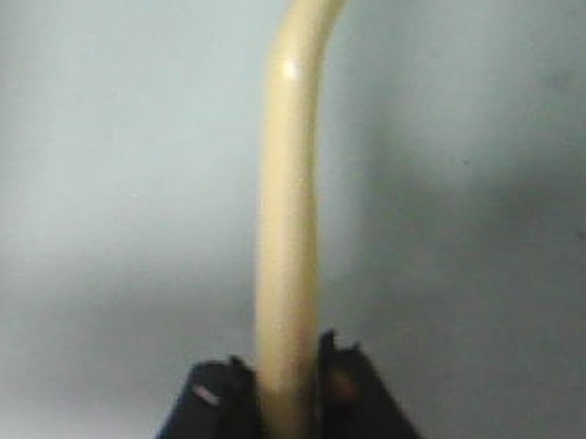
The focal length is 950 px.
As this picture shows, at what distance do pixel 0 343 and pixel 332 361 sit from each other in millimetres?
56

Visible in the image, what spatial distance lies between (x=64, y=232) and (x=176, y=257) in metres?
0.017

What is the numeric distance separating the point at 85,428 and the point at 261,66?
60 mm

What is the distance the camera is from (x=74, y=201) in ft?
0.451

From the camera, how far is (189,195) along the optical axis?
13.6 cm

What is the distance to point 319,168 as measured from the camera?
133 mm

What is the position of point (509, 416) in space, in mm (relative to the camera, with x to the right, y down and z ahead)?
(30, 28, 136)

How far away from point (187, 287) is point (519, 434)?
51mm

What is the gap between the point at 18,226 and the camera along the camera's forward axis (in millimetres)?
139

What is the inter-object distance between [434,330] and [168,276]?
3.9 centimetres

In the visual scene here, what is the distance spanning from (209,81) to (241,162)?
1.2 centimetres

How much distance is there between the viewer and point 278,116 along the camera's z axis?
11.0 centimetres

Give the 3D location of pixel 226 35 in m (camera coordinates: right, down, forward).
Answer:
(-0.009, -0.026, 0.132)

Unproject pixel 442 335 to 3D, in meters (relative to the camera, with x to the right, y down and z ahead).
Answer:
(0.021, 0.016, 0.135)

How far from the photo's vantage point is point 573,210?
5.14 inches

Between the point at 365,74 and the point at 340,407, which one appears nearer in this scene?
the point at 340,407

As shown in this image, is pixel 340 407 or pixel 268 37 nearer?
pixel 340 407

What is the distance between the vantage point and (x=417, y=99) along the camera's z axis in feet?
0.428

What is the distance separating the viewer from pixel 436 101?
130 mm

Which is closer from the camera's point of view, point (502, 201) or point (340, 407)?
point (340, 407)

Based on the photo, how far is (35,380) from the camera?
0.142 metres
